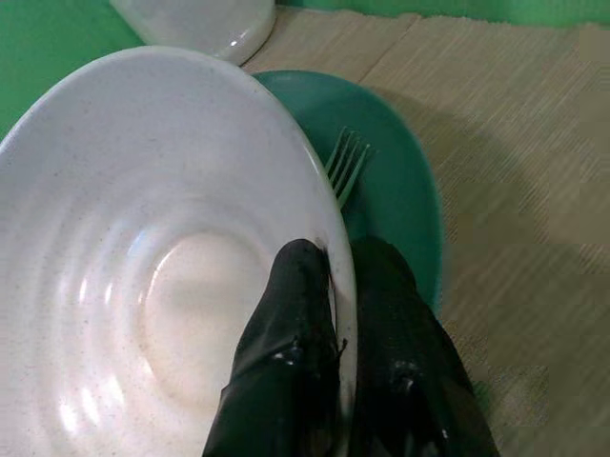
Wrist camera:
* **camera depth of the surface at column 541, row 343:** 120 millimeters
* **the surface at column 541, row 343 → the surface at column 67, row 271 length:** 173 millimeters
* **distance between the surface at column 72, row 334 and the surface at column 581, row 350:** 176 millimeters
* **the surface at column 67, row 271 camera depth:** 153 millimeters
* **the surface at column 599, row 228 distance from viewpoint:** 129 millimeters
